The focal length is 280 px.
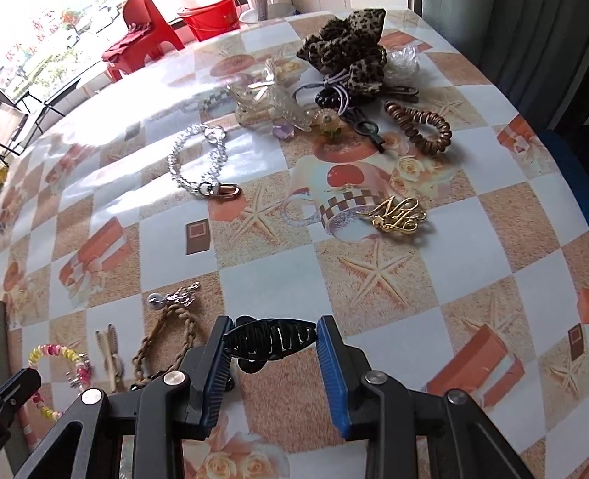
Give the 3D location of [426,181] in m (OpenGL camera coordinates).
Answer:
(0.098, 0.043, -0.190)

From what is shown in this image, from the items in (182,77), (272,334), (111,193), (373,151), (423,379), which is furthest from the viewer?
(182,77)

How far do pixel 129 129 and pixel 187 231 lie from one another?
176 mm

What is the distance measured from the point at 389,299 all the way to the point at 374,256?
30 millimetres

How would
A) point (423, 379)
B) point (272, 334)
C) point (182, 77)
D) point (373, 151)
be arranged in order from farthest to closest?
point (182, 77) → point (373, 151) → point (423, 379) → point (272, 334)

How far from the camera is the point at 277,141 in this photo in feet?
0.734

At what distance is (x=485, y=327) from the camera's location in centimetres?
14.5

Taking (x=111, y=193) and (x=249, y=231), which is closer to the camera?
(x=249, y=231)

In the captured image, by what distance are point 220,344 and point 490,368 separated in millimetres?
163

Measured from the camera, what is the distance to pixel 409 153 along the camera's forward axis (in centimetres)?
20.2

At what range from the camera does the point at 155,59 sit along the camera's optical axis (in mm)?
1446

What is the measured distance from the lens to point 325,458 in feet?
0.422

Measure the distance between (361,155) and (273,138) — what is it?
0.242ft

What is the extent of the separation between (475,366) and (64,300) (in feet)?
1.103

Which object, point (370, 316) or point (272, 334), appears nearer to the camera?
point (272, 334)

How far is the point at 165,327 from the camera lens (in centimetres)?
17.5

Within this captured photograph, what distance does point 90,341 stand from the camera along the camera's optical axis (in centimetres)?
17.7

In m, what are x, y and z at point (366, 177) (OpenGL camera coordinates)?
(0.053, 0.046, -0.199)

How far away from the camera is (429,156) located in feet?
0.653

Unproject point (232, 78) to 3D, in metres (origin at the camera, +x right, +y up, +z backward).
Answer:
(-0.063, 0.176, -0.266)

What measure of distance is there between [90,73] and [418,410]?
2171mm

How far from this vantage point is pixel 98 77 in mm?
1288

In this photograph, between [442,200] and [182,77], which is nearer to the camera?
[442,200]
